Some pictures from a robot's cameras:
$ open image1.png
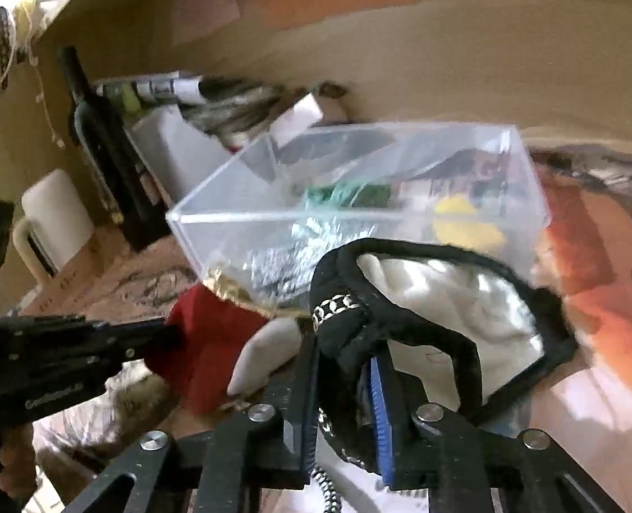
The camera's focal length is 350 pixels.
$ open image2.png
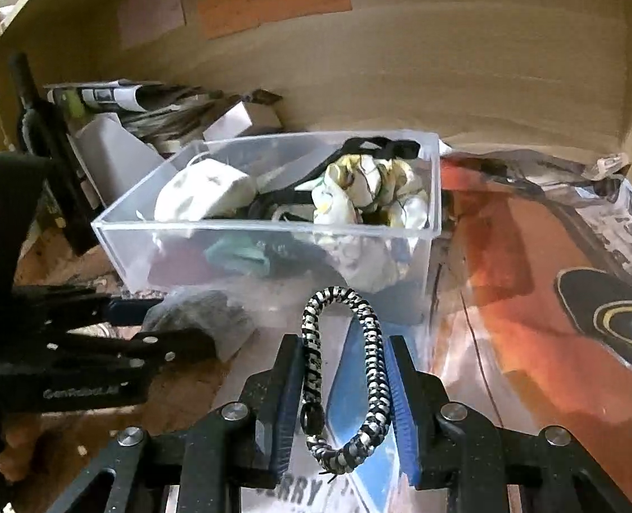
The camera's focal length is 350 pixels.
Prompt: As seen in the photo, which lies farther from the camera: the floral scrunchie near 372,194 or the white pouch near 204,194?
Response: The white pouch.

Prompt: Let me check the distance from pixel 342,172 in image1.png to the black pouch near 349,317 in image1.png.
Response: 11.0 inches.

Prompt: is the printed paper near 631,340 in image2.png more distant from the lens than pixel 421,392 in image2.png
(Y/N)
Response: Y.

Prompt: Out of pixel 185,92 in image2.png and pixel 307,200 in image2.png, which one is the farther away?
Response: Pixel 185,92 in image2.png.

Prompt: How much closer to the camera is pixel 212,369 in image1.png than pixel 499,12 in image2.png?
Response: 2.9 inches.

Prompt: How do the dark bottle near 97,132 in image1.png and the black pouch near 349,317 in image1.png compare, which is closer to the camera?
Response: The black pouch.

